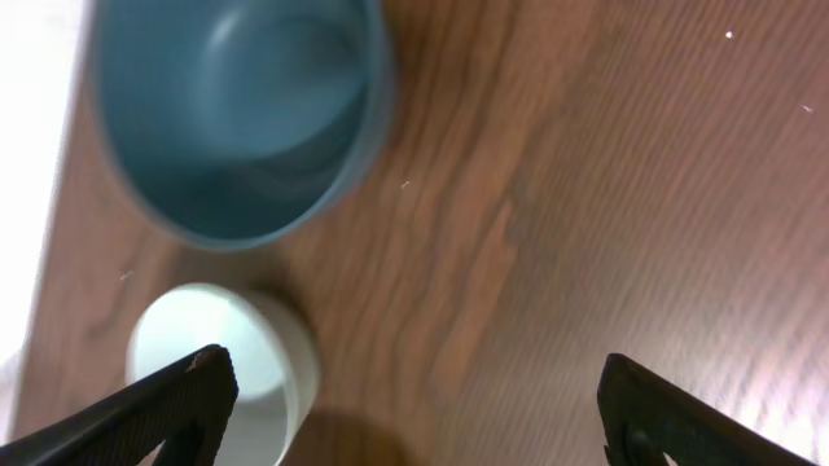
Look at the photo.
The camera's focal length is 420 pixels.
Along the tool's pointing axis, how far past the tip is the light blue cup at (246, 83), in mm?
I'd say 201 millimetres.
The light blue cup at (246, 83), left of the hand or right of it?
For the light blue cup at (246, 83), it's left.
